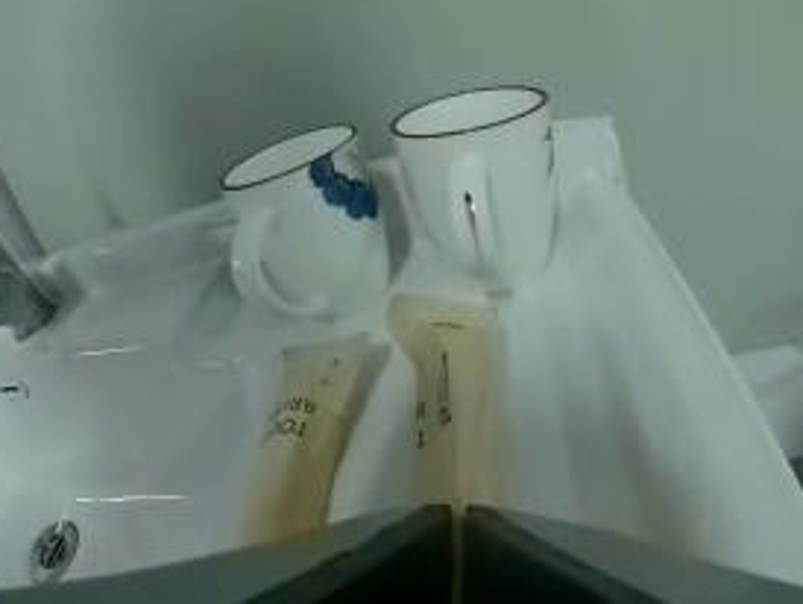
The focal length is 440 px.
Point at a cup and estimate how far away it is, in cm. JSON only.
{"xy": [470, 151], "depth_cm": 18.3}
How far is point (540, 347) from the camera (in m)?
0.196
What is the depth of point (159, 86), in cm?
38.2
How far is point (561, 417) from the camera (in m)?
0.164
